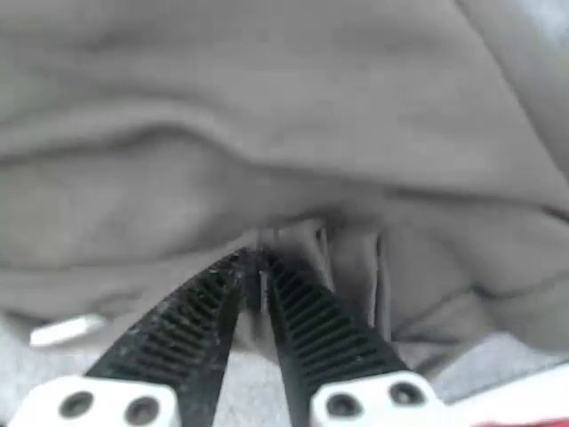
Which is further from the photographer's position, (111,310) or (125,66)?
(111,310)

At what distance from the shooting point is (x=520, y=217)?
0.431ft

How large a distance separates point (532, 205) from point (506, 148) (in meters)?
0.024

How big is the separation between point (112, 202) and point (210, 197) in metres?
0.031

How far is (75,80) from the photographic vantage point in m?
0.119

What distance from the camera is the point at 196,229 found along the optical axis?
0.446 ft

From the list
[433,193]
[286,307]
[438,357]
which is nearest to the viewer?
[286,307]

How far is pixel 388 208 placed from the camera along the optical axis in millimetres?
134

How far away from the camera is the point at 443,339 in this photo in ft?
0.516

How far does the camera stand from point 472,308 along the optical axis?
0.152 metres

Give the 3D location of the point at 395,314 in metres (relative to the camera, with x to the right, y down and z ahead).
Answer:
(0.043, 0.040, 0.153)

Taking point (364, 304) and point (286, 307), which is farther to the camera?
point (364, 304)

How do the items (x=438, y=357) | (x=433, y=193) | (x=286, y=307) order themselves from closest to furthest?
(x=286, y=307) → (x=433, y=193) → (x=438, y=357)

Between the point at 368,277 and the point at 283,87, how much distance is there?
72 mm

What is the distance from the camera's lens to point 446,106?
11.4 centimetres

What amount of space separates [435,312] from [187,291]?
95 mm

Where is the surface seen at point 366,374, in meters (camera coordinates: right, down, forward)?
(0.017, 0.033, 0.081)

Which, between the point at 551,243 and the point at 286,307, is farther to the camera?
the point at 551,243

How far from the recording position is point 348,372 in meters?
0.083

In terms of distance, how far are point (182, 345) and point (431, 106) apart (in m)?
0.091

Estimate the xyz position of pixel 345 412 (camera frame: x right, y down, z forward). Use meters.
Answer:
(0.012, 0.037, 0.074)

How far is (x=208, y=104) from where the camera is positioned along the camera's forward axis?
119 millimetres

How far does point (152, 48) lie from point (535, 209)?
128 mm
